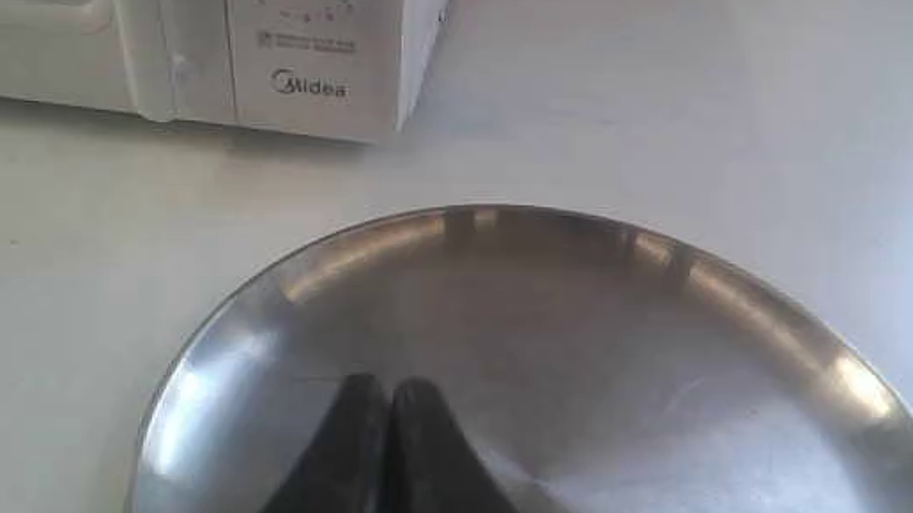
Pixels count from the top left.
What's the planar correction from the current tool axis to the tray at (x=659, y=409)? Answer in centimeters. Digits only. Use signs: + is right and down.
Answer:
9.4, 9.6
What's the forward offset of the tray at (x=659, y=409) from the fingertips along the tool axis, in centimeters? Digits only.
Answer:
15.4
